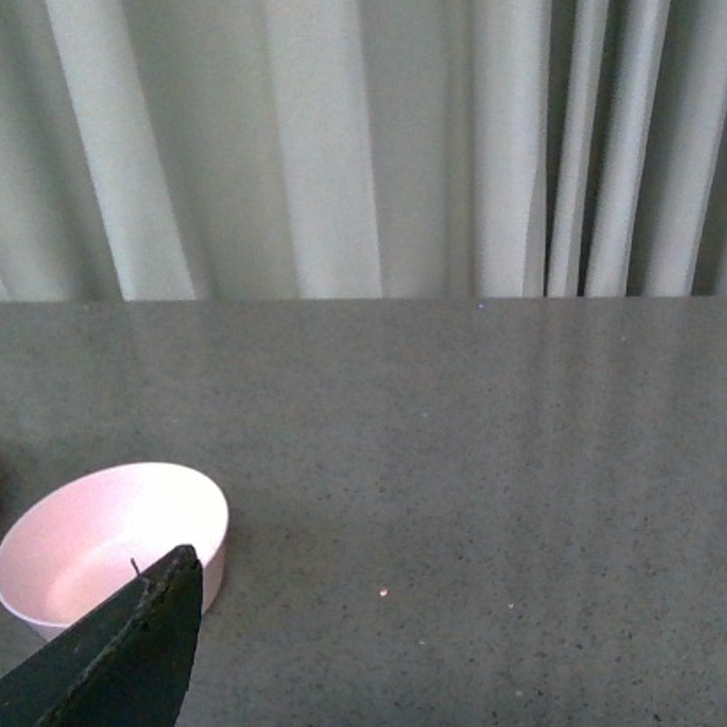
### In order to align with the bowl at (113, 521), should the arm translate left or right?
Should be left.

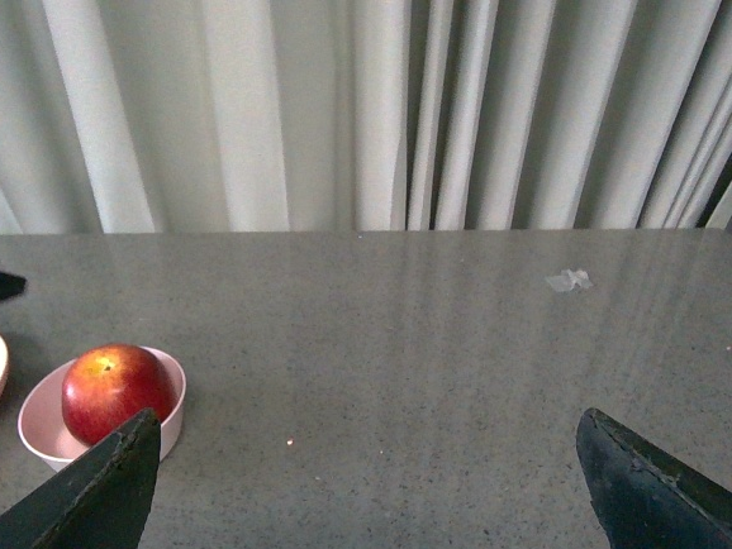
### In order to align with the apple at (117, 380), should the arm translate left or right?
Should be left.

